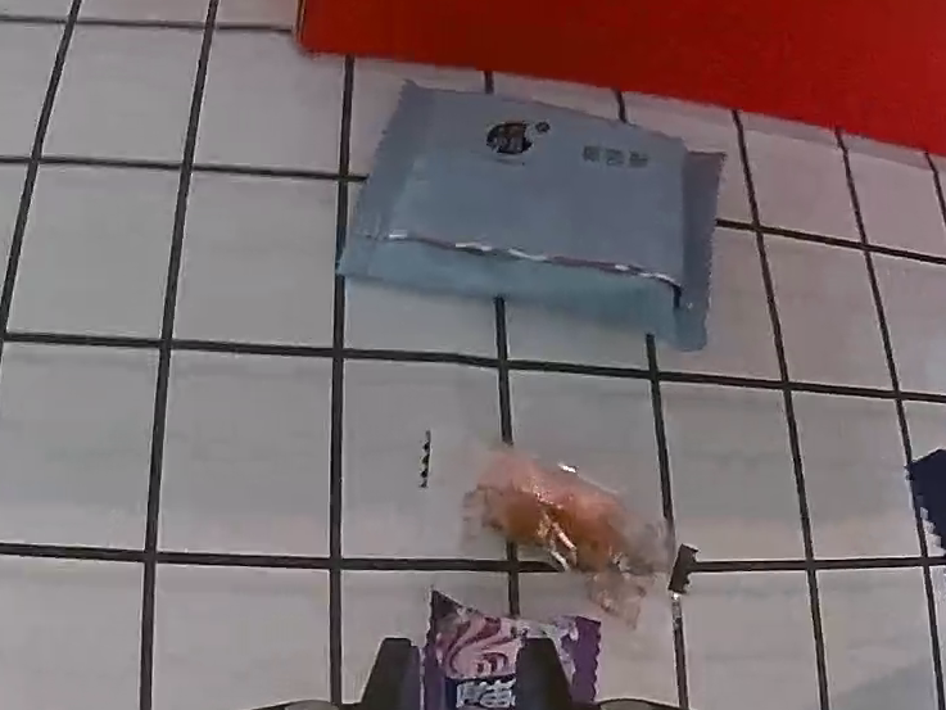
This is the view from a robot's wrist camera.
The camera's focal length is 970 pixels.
Please, the length of the blue cookie packet at (487, 194)? Measure in metres. Digits only. 0.082
Guess how far the blue cookie packet at (487, 194) is from the lens. Measure in metres. Digits only. 0.220
